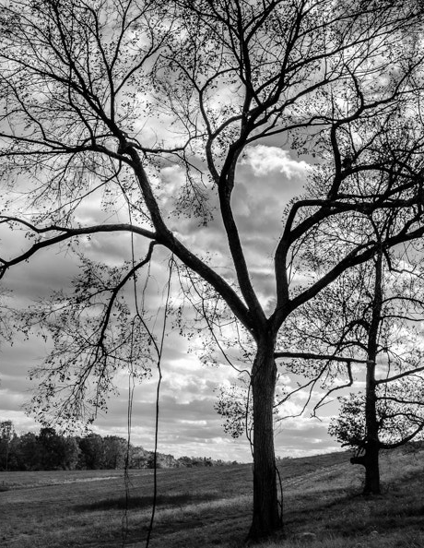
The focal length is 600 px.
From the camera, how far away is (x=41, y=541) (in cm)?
2363

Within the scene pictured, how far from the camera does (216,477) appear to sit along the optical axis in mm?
45265

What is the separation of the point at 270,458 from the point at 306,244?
6762 mm

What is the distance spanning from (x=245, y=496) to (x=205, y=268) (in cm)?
1890

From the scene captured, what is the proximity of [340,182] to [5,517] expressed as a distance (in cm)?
2565

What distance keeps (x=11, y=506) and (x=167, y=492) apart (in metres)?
9.26

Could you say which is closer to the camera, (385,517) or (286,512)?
(385,517)

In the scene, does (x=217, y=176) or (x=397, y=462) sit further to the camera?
(x=397, y=462)

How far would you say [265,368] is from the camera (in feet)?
51.5

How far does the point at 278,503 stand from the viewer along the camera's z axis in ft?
56.1

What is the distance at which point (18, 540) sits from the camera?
24.4m

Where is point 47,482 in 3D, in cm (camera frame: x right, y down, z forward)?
(-1568, 1993, 5777)

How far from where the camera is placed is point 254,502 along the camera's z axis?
1560 centimetres

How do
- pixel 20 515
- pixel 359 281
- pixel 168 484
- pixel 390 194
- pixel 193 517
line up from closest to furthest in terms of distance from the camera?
pixel 390 194 → pixel 359 281 → pixel 193 517 → pixel 20 515 → pixel 168 484

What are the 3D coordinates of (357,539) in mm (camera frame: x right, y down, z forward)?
(2943, 5382, 11736)

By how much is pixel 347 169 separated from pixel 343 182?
2.97m

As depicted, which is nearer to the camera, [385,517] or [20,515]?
[385,517]

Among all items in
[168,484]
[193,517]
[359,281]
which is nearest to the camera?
[359,281]

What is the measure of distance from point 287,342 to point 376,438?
4.08m

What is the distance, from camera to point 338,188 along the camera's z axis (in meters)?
17.2

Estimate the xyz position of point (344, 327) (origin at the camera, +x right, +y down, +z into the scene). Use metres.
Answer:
(4.13, 1.69, 18.51)

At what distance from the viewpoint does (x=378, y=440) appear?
1766cm

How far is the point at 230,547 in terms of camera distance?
15.3m
